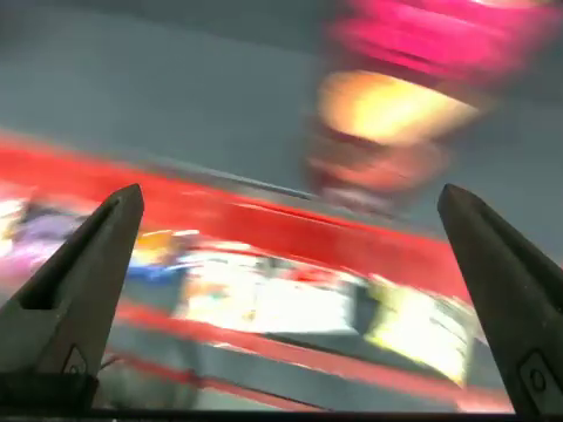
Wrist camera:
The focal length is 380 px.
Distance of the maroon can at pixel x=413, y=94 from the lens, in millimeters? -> Depth: 158 mm.
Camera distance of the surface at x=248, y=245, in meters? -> It's 0.25 m away.
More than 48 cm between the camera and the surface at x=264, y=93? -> no
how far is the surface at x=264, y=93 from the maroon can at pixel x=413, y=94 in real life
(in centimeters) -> Approximately 15 cm.
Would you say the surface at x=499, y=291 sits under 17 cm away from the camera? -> yes
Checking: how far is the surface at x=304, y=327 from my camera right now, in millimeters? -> Close to 610 mm.
